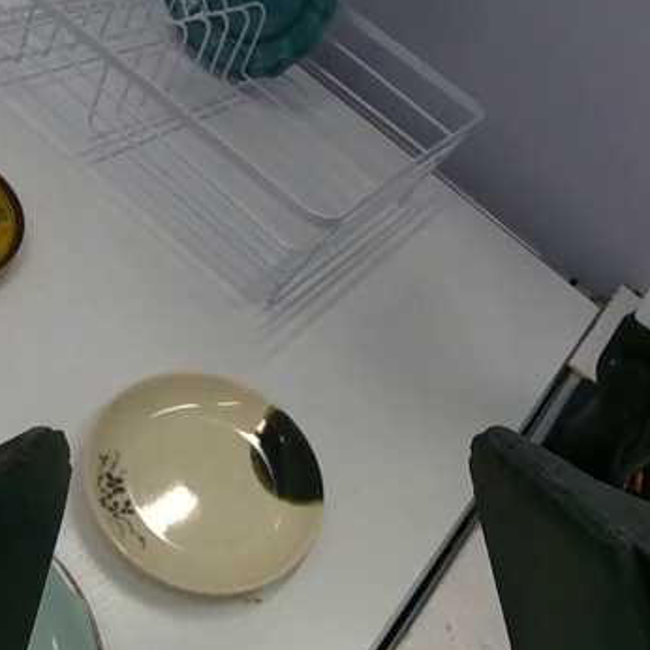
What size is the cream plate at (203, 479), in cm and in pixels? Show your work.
Real span: about 15.1 cm
Edges: (94, 428), (314, 539)
Span in pixels = sqrt((314 - 94)^2 + (539 - 428)^2) = 246 px
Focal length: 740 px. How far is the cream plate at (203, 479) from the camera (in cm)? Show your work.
Depth = focal length * real span / span in pixels = 740 * 15.1 / 246 = 45.4 cm
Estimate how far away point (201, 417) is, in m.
0.488
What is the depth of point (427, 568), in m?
0.492
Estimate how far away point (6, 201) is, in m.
0.522
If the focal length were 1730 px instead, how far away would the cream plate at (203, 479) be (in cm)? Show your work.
Depth = focal length * real span / span in pixels = 1730 * 15.1 / 246 = 106.2 cm
